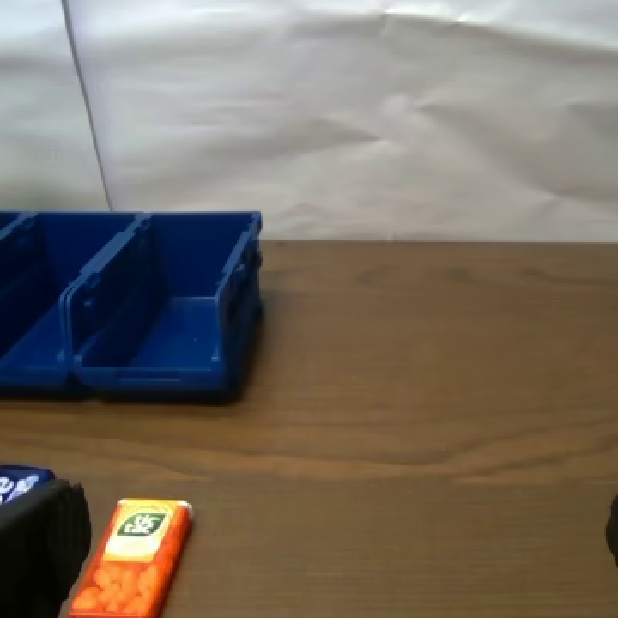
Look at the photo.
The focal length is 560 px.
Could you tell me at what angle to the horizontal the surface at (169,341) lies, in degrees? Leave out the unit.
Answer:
0
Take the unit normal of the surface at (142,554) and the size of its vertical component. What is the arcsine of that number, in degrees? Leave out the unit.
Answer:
86
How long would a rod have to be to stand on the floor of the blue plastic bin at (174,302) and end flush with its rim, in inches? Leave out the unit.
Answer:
3
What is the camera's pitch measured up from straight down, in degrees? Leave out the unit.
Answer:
60
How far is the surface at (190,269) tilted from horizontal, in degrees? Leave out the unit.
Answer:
84
